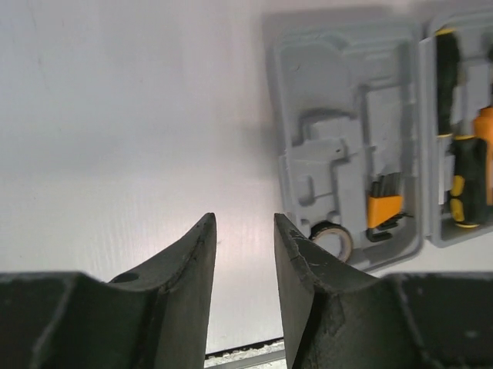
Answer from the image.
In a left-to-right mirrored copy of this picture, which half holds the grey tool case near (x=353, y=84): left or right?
Left.
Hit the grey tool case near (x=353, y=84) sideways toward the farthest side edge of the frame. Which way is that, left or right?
Left.
